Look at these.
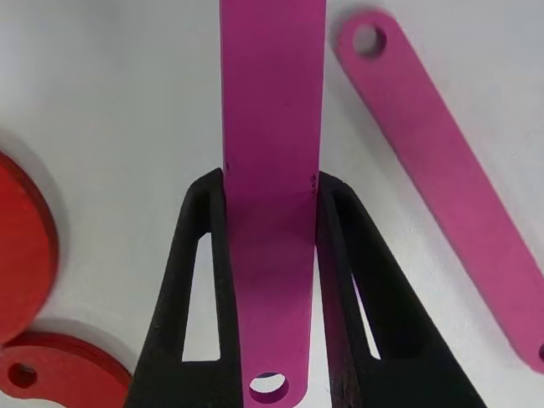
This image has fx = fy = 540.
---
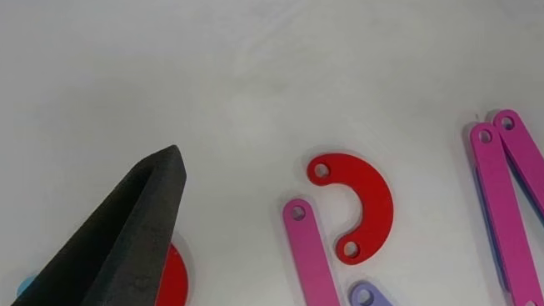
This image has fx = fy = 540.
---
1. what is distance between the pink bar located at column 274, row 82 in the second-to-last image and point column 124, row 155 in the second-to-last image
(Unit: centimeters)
6.4 centimetres
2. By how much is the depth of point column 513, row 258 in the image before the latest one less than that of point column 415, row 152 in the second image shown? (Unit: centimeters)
17.0 centimetres
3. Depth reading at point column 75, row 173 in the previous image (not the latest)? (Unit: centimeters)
15.8 centimetres
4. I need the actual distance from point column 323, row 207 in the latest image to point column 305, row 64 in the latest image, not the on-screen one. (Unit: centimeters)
9.1 centimetres
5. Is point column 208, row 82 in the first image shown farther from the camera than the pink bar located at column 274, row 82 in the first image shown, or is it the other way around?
point column 208, row 82 in the first image shown
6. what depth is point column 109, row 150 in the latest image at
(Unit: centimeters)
32.3 centimetres
